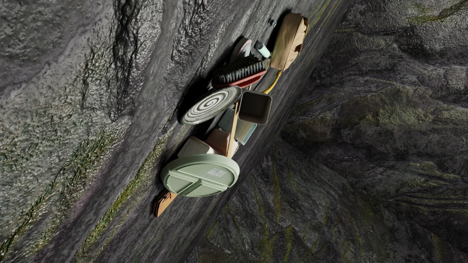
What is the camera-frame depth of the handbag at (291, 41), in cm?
119.6
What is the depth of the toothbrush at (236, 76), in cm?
91.0
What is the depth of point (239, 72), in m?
0.845
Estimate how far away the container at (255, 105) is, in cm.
103.5
